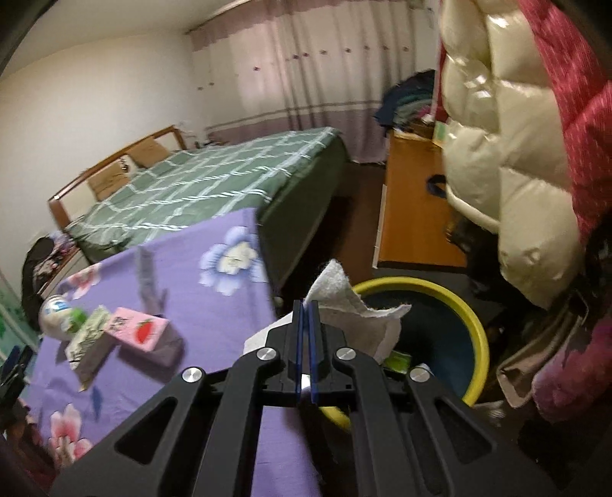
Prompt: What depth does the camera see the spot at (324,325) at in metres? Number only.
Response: 0.10

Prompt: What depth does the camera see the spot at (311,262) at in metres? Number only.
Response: 1.51

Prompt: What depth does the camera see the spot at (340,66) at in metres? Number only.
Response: 2.05

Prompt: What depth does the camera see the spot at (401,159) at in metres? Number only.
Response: 1.10

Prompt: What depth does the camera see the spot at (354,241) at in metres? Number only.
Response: 1.61

